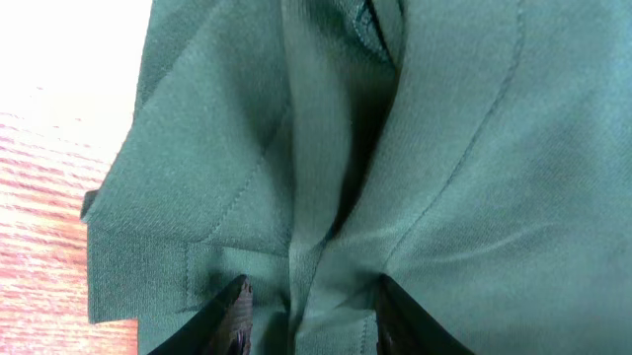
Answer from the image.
(1) is the green cloth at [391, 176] left of the jaws
(Y/N)
Solution: N
(2) How far is it, along the gripper's heading, from the fingertips to the green cloth?
Solution: ~1.0 centimetres
